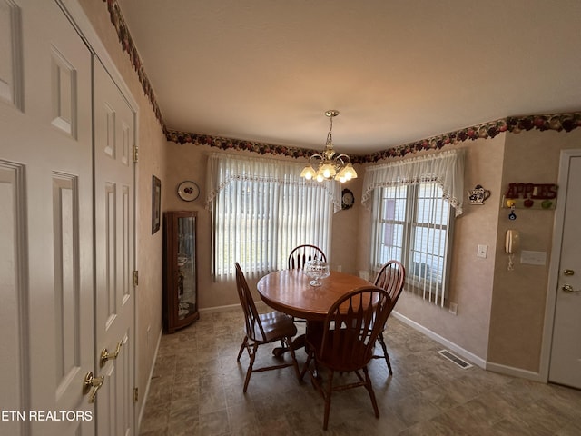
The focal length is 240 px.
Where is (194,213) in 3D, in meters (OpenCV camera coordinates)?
(-1.18, -0.05, 2.95)

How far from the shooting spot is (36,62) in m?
0.54

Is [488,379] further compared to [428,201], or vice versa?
[428,201]

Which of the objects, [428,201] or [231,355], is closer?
[231,355]

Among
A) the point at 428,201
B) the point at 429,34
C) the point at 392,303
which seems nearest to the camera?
the point at 429,34

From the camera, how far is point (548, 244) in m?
2.11

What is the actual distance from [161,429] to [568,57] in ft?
11.0

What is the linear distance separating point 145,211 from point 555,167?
3405 millimetres

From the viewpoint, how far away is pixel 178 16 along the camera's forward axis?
3.77 feet

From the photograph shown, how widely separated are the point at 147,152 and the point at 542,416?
355 cm

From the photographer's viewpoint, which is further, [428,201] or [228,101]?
[428,201]

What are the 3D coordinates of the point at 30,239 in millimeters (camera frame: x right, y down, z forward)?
(-578, 47, 531)

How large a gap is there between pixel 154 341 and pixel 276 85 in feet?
8.18

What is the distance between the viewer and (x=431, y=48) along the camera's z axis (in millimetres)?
1302

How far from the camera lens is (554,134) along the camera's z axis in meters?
2.07

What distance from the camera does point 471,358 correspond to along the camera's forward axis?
2422mm

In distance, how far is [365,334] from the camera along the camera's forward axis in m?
1.67

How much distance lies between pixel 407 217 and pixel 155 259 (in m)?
3.00

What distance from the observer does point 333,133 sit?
284 centimetres

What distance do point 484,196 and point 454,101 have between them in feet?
3.36

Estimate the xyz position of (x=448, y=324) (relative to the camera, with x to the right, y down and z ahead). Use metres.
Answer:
(1.76, 1.19, 2.67)

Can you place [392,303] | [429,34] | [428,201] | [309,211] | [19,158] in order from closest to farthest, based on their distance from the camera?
[19,158] < [429,34] < [392,303] < [428,201] < [309,211]

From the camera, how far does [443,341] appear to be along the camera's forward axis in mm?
2707
